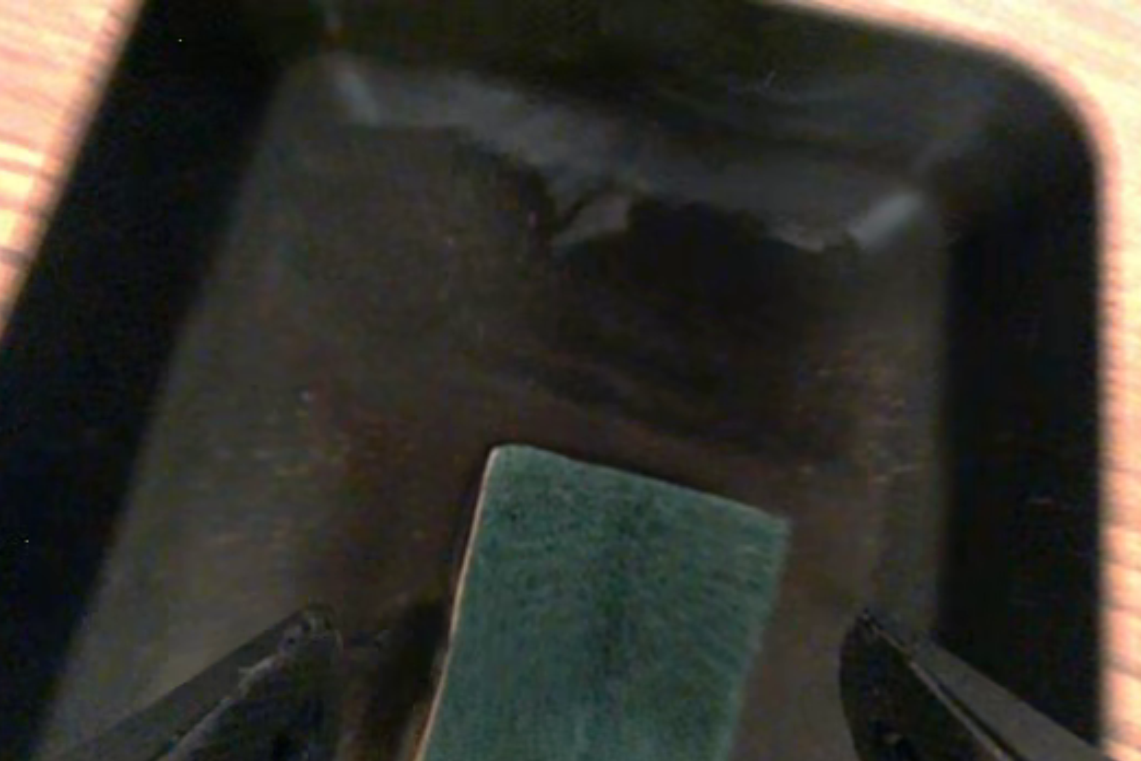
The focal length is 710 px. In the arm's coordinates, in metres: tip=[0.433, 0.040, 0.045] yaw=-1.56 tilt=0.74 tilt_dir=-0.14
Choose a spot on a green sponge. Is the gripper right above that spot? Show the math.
Green sponge: pixel (610, 624)
Spot straight below the gripper: (555, 628)
Offset right in the image ≈ 0.012 m
Offset up in the image ≈ 0.001 m
Image right, in the arm's axes = (cos(yaw), sin(yaw)) = (cos(-1.56), sin(-1.56)) = (0.011, -1.000)
Image up, in the arm's axes = (-sin(yaw), cos(yaw)) = (1.000, 0.011)
Move = offset right × image right + offset up × image up = 0.012 × (0.011, -1.000) + 0.001 × (1.000, 0.011) = (0.001, -0.012) m
Target = tip + move = (0.433, 0.040) + (0.001, -0.012) = (0.434, 0.028) m
Length of the move = √(0.001² + (-0.012)²) = 0.012 m
Lined up (within 0.02 m)? 0.012 < 0.02, so yes
